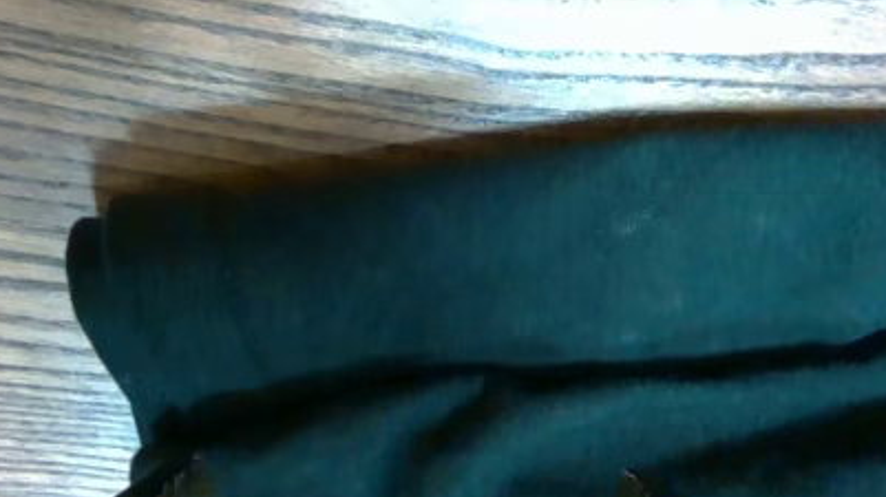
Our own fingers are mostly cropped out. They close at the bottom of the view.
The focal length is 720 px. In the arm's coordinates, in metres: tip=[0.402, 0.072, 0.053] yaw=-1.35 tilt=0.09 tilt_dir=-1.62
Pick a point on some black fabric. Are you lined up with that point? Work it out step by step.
Black fabric: pixel (778, 312)
Going straight down, the gripper lands at: (390, 316)
Error right in the picture ≈ 0.076 m
Error up in the picture ≈ -0.003 m
Picture right, in the arm's axes = (cos(yaw), sin(yaw)) = (cos(-1.35), sin(-1.35)) = (0.219, -0.976)
Picture up, in the arm's axes = (-sin(yaw), cos(yaw)) = (0.976, 0.219)
Move = error right × picture right + error up × picture up = 0.076 × (0.219, -0.976) + (-0.003) × (0.976, 0.219) = (0.014, -0.075) m
Target = tip + move = (0.402, 0.072) + (0.014, -0.075) = (0.416, -0.003) m
Distance to move = √(0.014² + (-0.075)²) = 0.076 m
Lined up (within 0.02 m)? 0.076 ≥ 0.02, so no
